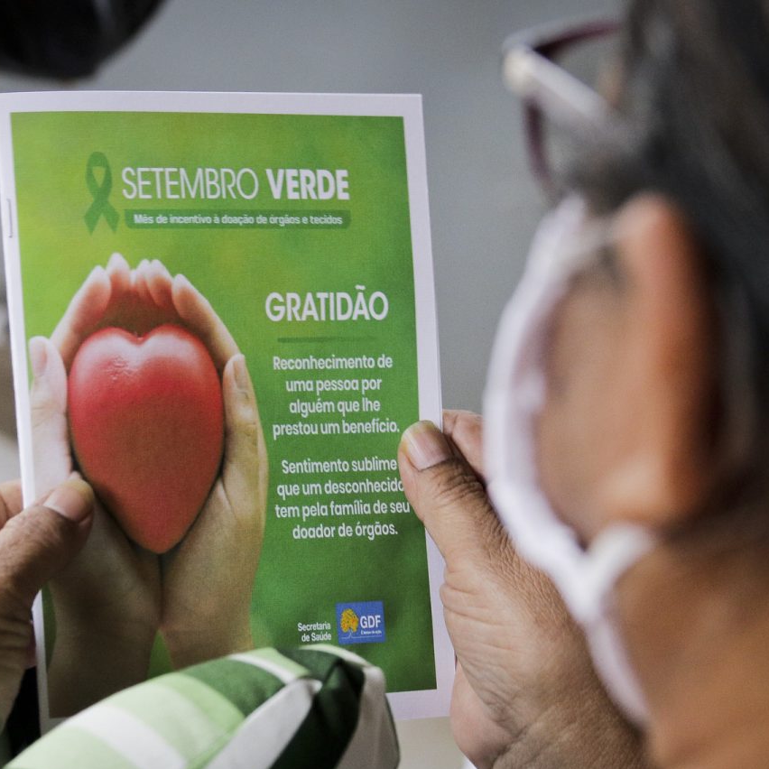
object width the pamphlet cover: 14.6cm
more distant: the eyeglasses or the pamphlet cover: the pamphlet cover
